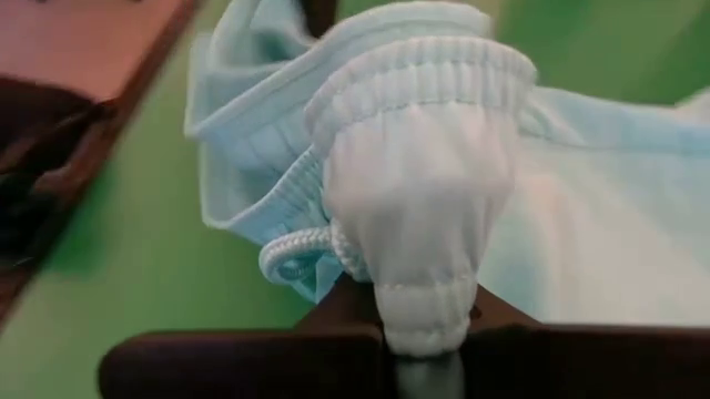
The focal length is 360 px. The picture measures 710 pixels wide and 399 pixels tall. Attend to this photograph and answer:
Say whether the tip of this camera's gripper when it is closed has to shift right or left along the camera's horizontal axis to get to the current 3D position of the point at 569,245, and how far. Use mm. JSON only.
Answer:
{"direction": "right", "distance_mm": 122}

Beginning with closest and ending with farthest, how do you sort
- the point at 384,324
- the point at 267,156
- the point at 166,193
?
1. the point at 384,324
2. the point at 267,156
3. the point at 166,193

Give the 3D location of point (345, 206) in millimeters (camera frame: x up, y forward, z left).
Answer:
(-1, 66, 1)

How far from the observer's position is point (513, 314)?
6.2 centimetres

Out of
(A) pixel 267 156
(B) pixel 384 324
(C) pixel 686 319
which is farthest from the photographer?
(C) pixel 686 319

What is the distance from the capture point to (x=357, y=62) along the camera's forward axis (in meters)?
0.068

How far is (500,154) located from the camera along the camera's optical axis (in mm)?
65

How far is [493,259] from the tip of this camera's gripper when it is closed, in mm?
129

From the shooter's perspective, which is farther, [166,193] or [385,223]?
[166,193]

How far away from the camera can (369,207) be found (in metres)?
0.063

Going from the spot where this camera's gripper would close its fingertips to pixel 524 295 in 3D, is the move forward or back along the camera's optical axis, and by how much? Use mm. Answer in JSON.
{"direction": "forward", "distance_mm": 95}

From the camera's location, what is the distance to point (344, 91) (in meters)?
0.069

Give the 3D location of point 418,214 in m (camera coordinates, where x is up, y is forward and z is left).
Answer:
(-0.002, 0.060, -0.011)

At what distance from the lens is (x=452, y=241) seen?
0.200ft

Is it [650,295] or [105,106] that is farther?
[105,106]

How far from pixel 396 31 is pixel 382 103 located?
0.018 m

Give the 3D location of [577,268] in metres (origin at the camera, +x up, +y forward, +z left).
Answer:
(-0.041, 0.213, -0.134)

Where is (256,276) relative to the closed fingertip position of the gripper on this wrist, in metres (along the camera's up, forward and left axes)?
(-0.030, 0.119, 0.071)

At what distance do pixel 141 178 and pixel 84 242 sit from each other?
0.054m

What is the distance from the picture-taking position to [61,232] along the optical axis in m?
0.236

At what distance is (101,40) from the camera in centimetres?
30.9

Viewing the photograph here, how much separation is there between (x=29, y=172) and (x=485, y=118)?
0.267m

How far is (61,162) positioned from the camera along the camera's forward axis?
23.9cm

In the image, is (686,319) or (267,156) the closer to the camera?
(267,156)

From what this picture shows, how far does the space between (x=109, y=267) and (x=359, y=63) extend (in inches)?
9.26

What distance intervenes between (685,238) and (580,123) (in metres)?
0.095

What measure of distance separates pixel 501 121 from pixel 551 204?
19.2 cm
